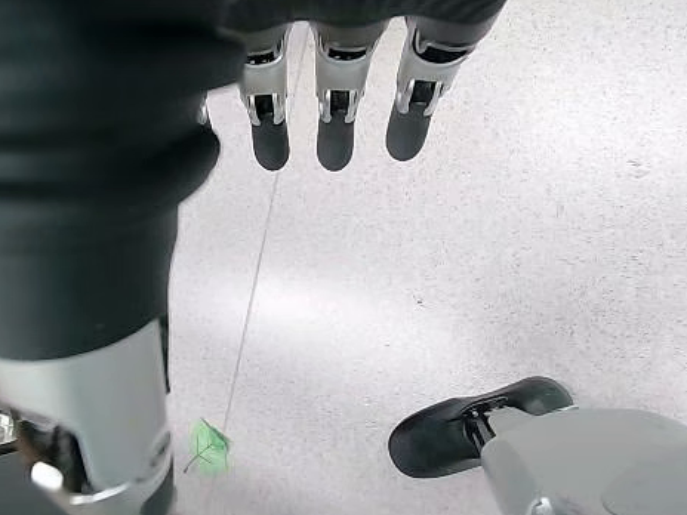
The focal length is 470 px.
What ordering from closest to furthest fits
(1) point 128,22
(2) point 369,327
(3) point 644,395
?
1. (1) point 128,22
2. (3) point 644,395
3. (2) point 369,327

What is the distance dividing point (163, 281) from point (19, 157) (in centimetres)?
2.6

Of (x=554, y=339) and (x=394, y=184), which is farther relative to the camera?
(x=394, y=184)

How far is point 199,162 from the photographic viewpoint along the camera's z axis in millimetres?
62

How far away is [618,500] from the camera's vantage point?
0.841ft

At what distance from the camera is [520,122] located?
1.931 ft

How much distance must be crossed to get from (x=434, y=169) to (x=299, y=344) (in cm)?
30.3

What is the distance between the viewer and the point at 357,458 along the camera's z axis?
61.0cm

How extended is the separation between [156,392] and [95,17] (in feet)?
0.18

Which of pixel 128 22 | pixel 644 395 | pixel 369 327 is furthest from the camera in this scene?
pixel 369 327

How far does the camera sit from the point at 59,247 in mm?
53

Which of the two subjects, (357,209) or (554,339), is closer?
(554,339)

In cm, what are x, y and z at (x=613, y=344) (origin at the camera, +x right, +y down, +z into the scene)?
(26.8, 8.8, 51.6)

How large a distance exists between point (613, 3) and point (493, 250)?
289 millimetres

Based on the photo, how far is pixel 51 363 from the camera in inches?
2.30

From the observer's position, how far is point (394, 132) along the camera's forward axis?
18.4cm

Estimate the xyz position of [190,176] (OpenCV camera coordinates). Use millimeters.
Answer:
(-21, -11, 61)

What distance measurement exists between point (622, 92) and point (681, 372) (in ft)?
0.94

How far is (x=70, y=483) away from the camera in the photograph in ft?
0.22

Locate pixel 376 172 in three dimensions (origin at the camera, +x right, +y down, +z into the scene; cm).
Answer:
(4.4, -11.7, 66.4)

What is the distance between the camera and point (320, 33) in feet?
0.47

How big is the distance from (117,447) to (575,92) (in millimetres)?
611

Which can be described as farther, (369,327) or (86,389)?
(369,327)
